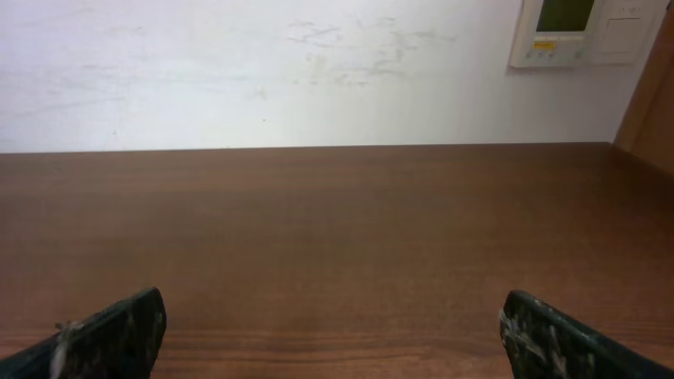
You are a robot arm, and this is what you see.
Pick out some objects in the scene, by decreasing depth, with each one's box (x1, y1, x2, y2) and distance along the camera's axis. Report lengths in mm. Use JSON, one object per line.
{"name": "white light switch", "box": [600, 19, 642, 53], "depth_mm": 549}
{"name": "white wall thermostat", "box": [510, 0, 663, 67], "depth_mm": 537}

